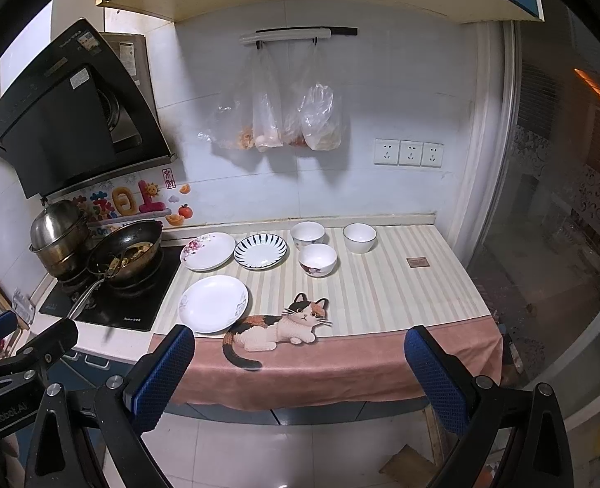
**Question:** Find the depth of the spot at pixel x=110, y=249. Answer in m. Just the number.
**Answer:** 0.773

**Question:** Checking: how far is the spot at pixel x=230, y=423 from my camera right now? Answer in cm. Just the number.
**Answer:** 100.0

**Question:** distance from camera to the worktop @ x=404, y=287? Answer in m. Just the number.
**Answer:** 0.686

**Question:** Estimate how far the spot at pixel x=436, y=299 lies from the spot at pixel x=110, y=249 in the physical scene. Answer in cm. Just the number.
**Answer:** 112.4

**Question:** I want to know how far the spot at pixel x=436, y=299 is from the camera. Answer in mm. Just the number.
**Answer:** 636

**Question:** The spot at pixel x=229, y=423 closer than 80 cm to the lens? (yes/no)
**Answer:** No.

